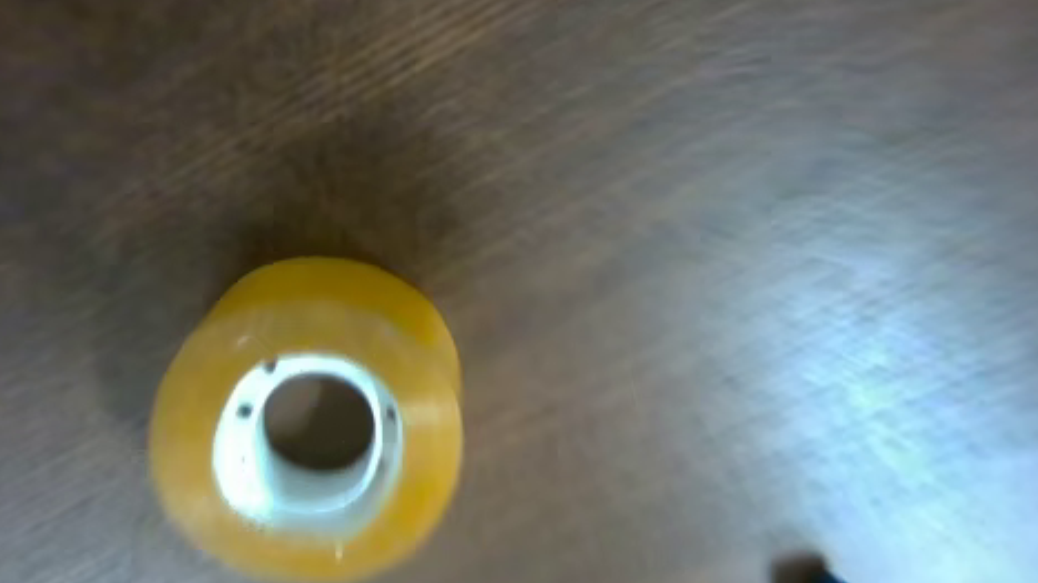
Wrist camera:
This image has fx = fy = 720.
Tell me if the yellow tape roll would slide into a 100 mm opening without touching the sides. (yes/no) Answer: yes
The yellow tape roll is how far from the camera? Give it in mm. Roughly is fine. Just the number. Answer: 108
